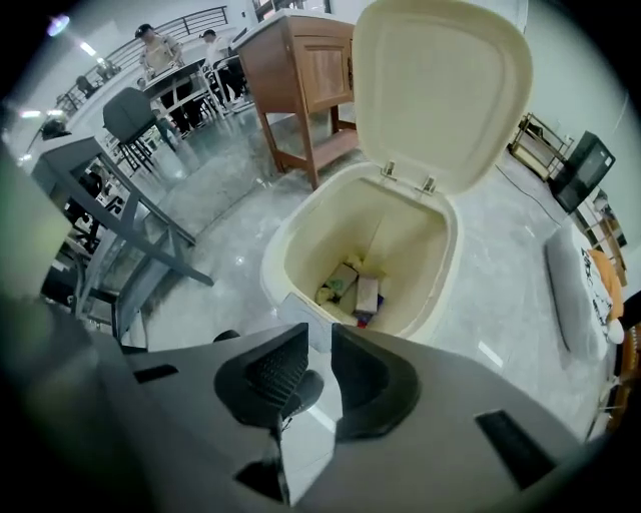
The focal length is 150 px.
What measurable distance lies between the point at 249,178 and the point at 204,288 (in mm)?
666

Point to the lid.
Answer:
[440,89]

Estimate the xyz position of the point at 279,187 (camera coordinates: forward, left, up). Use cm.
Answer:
(85.2, 24.7, 40.5)

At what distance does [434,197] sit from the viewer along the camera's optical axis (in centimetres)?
19.4

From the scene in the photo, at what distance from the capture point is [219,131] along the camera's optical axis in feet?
1.76

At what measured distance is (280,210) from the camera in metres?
0.77

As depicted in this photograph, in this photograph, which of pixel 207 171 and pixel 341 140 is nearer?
pixel 207 171

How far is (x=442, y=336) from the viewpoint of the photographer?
1.432 feet

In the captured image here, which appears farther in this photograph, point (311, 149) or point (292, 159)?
point (292, 159)

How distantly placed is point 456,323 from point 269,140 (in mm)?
1241

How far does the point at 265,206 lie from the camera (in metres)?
0.79

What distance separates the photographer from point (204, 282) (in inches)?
23.26

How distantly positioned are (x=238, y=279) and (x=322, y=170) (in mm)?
764

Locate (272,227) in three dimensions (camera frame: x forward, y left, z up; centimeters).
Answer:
(72.1, 23.7, 13.5)

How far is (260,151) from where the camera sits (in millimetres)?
756

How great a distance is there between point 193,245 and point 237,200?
0.38 m

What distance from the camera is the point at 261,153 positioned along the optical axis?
76.7 centimetres

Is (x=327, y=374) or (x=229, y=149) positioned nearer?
(x=327, y=374)
